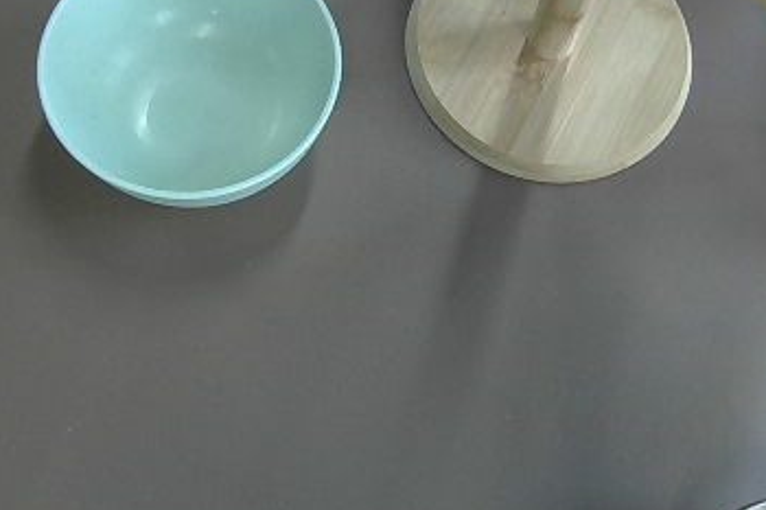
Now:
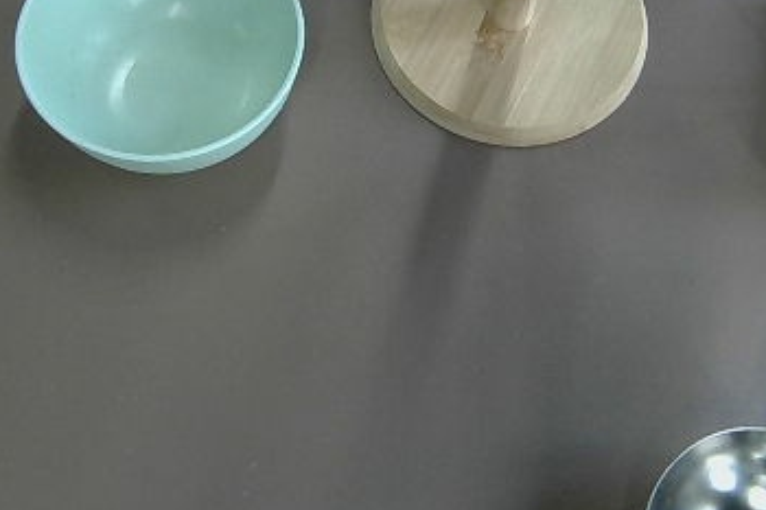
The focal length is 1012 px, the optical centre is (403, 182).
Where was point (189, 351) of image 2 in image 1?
[213, 392]
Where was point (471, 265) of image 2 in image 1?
[506, 308]
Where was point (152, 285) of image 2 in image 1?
[174, 321]
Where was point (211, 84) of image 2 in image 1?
[239, 108]
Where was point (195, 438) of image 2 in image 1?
[219, 485]
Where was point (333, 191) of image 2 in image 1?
[364, 225]
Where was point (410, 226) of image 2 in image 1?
[443, 265]
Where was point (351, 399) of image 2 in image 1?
[380, 447]
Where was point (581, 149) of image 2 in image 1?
[620, 188]
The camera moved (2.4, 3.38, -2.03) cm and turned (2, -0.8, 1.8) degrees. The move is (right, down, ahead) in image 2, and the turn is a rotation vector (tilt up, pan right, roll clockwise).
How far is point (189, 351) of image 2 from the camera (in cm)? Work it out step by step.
Same point in image 1: (213, 392)
Lens distortion: small
Corrected for the turn = (213, 392) rotated by (-2, 0.8, -1.8) degrees = (233, 434)
Disparity in y = 434 - 351 = 83 px
Pixels from centre = 434 - 182 = 252 px
Depth = (focal length * move down - pixels from centre * move ahead) / disparity = (1012 * 3.38 - 252 * (-2.03)) / 83 = (3420.56 - (-511.56)) / 83 = 3932.12 / 83 = 47.4 cm
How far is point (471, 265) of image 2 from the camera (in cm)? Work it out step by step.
Same point in image 1: (506, 308)
Lens distortion: small
Corrected for the turn = (506, 308) rotated by (-2, 0.8, -1.8) degrees = (525, 341)
Disparity in y = 341 - 265 = 76 px
Pixels from centre = 341 - 182 = 159 px
Depth = (focal length * move down - pixels from centre * move ahead) / disparity = (1012 * 3.38 - 159 * (-2.03)) / 76 = (3420.56 - (-322.77)) / 76 = 3743.33 / 76 = 49.3 cm
